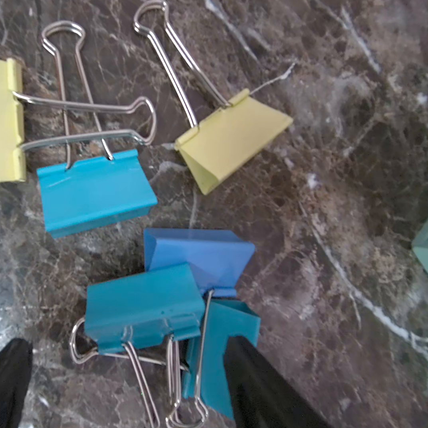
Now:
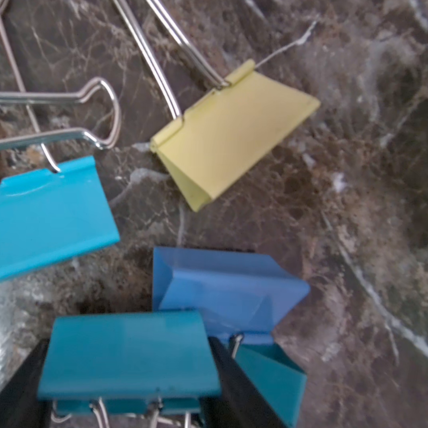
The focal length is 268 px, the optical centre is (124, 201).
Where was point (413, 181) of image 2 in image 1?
[370, 183]
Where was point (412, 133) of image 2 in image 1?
[368, 147]
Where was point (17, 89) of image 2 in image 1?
[88, 101]
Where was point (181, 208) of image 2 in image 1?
[194, 191]
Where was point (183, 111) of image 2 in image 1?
[198, 122]
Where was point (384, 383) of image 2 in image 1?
[349, 342]
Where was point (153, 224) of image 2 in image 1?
[174, 202]
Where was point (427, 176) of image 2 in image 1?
[381, 180]
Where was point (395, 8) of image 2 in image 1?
[353, 56]
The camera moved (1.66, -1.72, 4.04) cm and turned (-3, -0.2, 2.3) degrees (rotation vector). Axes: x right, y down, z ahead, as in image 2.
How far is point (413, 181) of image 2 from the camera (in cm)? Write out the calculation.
In image 1: (370, 183)
Lens distortion: small
Without the rotation = (370, 183) rotated by (3, 0.2, -2.3) degrees = (372, 159)
Parallax in x = 372 - 413 = -41 px
Pixels from centre = 372 - 124 = 248 px
Depth = (focal length × move right - pixels from centre × move ahead) / parallax = (268 × 1.66 - 248 × 4.04) / (-41) = (444.88 - 1001.92) / (-41) = -557.04 / (-41) = 13.6 cm
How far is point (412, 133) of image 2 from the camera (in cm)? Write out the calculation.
In image 1: (368, 147)
Lens distortion: small, but non-square pixels can throw off triangulation
Depth by eye ≈ 13.3 cm
